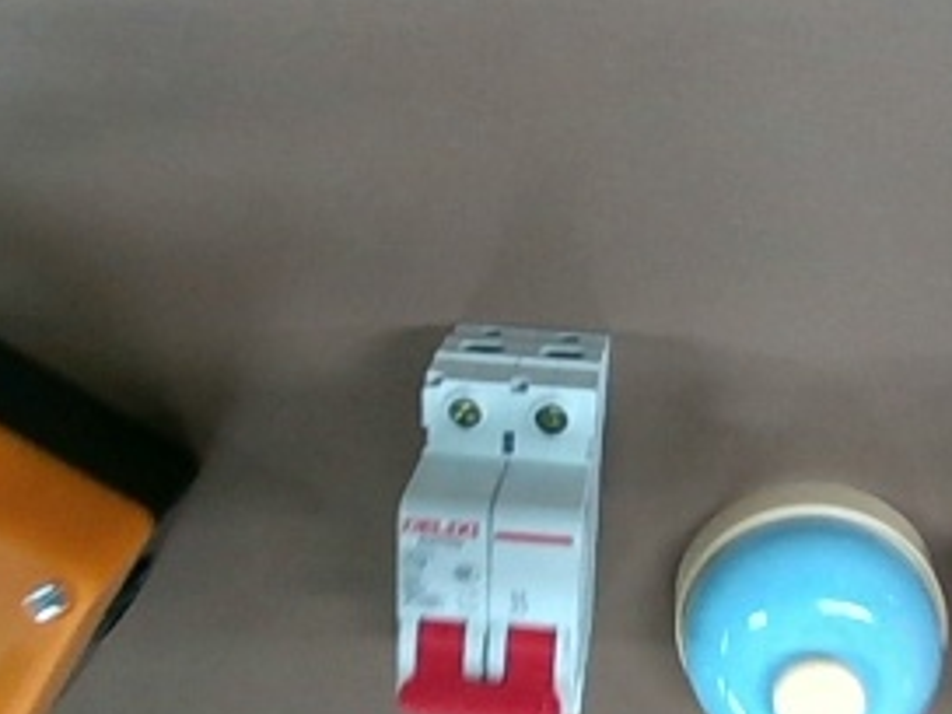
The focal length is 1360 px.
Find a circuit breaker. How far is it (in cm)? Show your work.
Location: (502, 526)
Endpoints: (396, 519), (595, 534)
Size in the image = sqrt((595 - 396)^2 + (534 - 519)^2) = 200 px
Real size ≈ 3.8 cm
Distance = focal length * real size / size in the image = 1360 * 3.8 / 200 = 25.8 cm
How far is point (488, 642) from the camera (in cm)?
26.3
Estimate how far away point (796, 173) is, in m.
0.302
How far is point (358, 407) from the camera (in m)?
0.323
